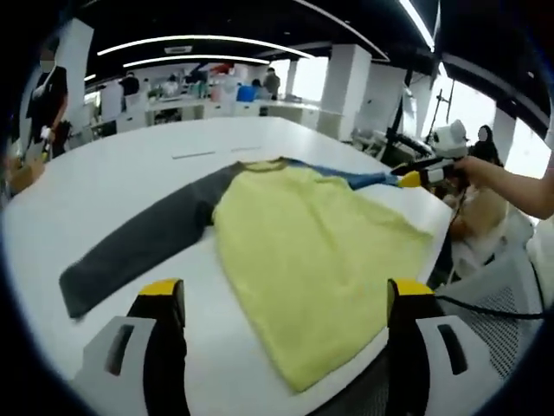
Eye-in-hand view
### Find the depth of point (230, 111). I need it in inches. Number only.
84.1

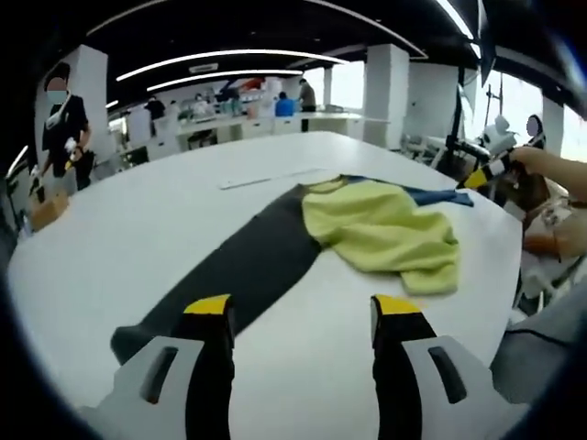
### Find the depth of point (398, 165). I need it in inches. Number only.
24.8

